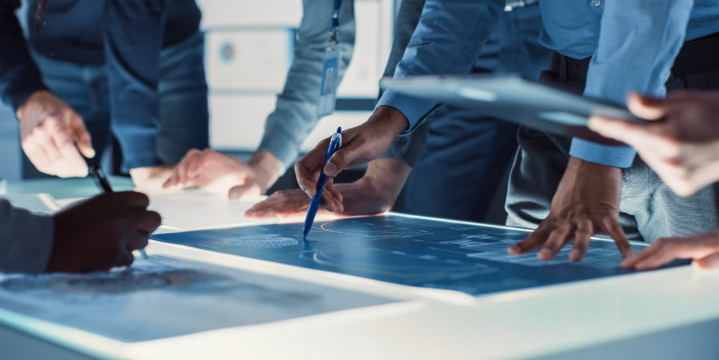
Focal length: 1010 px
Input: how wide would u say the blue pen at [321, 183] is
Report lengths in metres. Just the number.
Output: 0.01
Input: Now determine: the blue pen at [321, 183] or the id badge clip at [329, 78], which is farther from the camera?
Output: id badge clip
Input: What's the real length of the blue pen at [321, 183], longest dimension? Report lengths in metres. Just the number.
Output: 0.15
